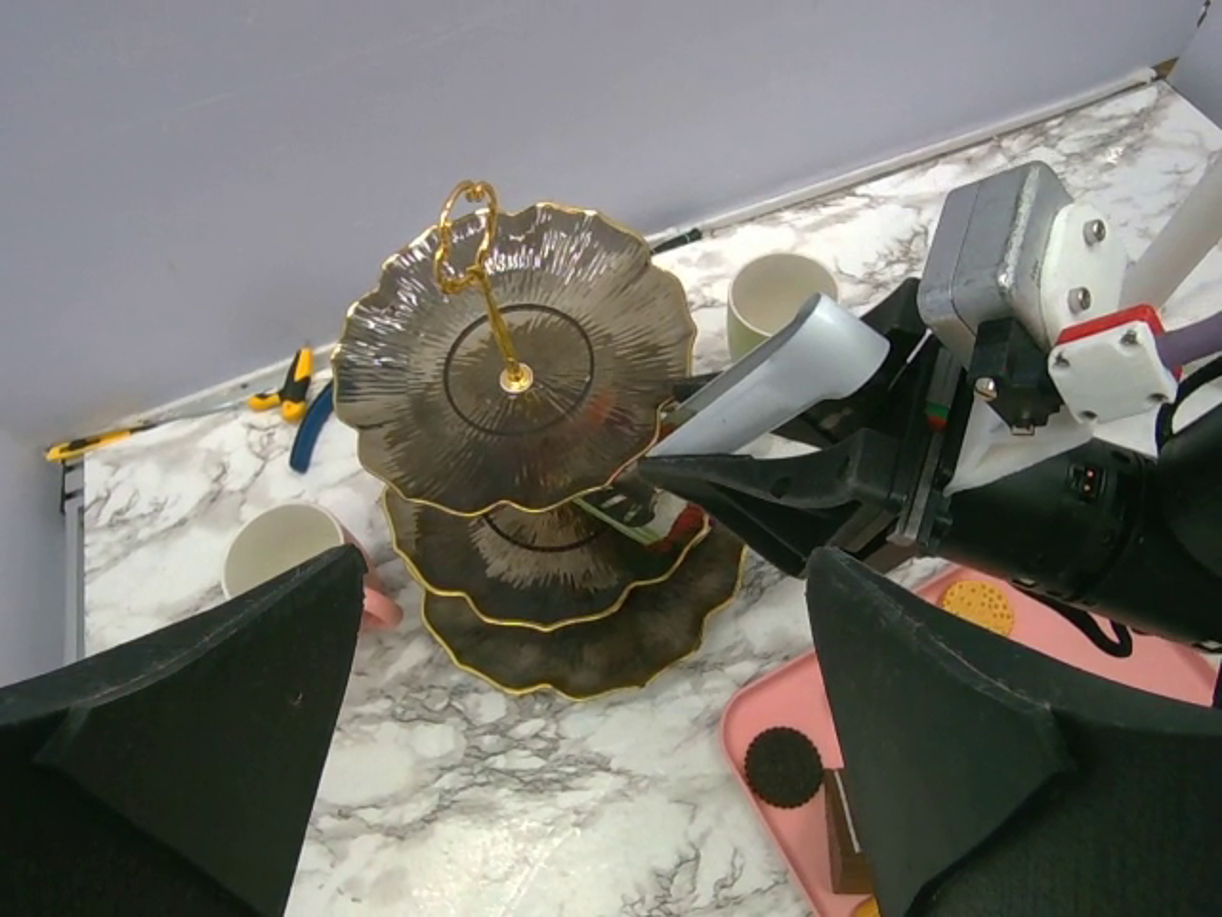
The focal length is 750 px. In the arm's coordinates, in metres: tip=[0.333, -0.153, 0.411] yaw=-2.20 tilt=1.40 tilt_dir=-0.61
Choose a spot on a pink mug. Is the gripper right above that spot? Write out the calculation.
Pink mug: pixel (291, 533)
Where the gripper would land: (654, 795)
Gap right in the image ≈ -0.247 m
Gap up in the image ≈ 0.161 m
Image right, in the arm's axes = (cos(yaw), sin(yaw)) = (cos(-2.20), sin(-2.20)) = (-0.589, -0.808)
Image up, in the arm's axes = (-sin(yaw), cos(yaw)) = (0.808, -0.589)
Move = gap right · image right + gap up · image up = -0.247 · (-0.589, -0.808) + 0.161 · (0.808, -0.589) = (0.276, 0.105) m
Goal = tip + move = (0.333, -0.153) + (0.276, 0.105) = (0.609, -0.048) m
Distance to move = √(0.276² + 0.105²) = 0.295 m
Lined up (within 0.02 m)? 0.295 ≥ 0.02, so no
